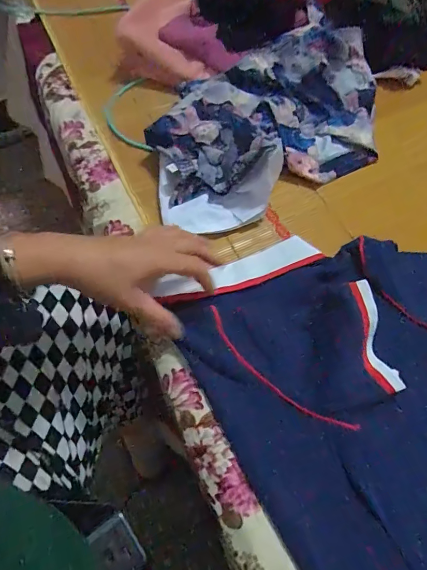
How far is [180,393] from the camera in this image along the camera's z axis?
0.435 m

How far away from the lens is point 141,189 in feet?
1.883

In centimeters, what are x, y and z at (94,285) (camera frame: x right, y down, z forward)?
(-10.6, 0.0, 36.2)

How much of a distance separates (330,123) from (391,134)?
98 millimetres

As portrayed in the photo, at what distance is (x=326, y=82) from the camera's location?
2.082 feet

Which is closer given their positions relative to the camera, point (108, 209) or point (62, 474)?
point (62, 474)

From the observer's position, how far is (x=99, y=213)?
559 millimetres

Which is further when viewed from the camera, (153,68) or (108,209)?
(153,68)

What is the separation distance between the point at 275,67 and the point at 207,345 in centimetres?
45.2

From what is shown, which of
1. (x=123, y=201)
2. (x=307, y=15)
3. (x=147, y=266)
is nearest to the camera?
(x=147, y=266)

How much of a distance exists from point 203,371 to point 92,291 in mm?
152

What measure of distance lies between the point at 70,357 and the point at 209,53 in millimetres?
549

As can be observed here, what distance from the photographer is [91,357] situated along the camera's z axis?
481 mm

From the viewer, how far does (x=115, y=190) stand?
0.558 metres

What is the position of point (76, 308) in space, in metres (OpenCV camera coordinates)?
(-0.159, 0.027, 0.469)

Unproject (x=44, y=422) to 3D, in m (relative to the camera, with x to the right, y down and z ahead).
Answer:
(-0.186, 0.151, 0.447)

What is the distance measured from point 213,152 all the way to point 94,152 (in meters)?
0.186

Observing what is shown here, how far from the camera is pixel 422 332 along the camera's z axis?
0.458 meters

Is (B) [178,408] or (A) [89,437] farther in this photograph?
(A) [89,437]

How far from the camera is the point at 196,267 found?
40.3cm

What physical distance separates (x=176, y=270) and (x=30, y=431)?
243 mm

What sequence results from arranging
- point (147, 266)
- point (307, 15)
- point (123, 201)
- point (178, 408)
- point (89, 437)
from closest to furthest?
point (147, 266) < point (178, 408) < point (89, 437) < point (123, 201) < point (307, 15)

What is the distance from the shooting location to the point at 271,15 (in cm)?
65.4
